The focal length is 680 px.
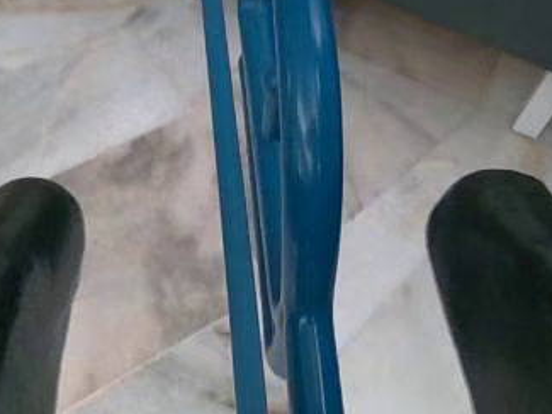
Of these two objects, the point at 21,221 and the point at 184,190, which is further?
the point at 184,190

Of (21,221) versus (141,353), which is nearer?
(21,221)

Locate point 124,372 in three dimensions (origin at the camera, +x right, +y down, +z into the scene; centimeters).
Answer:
(-17.3, 19.1, 77.5)

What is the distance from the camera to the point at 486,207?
0.305ft

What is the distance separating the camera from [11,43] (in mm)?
1010

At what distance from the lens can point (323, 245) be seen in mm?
92

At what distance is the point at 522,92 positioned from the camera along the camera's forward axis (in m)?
1.042

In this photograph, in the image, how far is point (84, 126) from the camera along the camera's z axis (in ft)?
3.097

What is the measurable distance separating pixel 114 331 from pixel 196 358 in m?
0.102

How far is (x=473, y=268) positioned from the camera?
3.70 inches

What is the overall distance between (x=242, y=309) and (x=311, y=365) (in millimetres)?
34

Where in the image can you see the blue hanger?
[282,202]

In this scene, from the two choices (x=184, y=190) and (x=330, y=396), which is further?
(x=184, y=190)

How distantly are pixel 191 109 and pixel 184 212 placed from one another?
0.172m

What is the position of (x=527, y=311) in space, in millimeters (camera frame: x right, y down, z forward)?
(28, 12, 81)

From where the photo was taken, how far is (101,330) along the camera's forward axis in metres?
0.797

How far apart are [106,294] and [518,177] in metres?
0.768

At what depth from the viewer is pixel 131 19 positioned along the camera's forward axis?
3.464 ft
